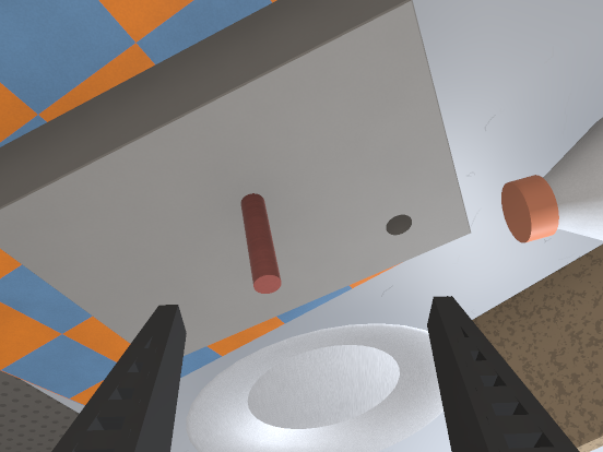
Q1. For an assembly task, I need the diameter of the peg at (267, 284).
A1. 0.009 meters.

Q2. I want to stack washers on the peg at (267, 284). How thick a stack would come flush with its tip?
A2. 0.041 meters.

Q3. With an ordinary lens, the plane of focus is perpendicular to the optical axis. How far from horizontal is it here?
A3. 43°.

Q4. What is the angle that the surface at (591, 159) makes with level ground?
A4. 89°.

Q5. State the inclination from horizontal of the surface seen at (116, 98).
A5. 90°.

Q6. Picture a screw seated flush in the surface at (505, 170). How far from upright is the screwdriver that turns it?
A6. 0°.

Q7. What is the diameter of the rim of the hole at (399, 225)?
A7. 0.011 meters.

